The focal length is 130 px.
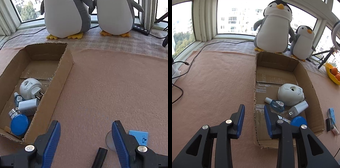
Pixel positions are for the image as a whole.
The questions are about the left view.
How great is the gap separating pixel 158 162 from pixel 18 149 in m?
0.278

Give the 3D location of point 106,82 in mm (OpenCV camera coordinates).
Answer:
(53, -4, 304)

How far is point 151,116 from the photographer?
23.0cm

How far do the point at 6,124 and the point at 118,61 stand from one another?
1.094 ft

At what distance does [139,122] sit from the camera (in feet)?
0.755

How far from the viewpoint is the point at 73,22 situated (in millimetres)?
407

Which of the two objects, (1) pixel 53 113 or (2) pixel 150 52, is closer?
(1) pixel 53 113

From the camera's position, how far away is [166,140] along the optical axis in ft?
0.636

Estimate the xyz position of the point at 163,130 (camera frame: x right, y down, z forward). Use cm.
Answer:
(15.5, 8.8, 20.7)

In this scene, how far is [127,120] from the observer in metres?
0.237

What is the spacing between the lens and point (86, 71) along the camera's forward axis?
13.21 inches

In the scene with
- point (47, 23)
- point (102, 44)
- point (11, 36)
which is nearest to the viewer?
point (102, 44)

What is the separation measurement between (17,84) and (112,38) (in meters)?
0.336

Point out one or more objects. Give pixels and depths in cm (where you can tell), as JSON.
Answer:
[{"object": "blue card", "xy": [138, 136]}, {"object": "black tube", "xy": [98, 161], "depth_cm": 19.1}]

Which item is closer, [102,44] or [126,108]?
[126,108]

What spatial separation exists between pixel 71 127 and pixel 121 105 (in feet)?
0.364

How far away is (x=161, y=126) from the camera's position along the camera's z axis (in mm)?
212

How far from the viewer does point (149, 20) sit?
0.379 metres
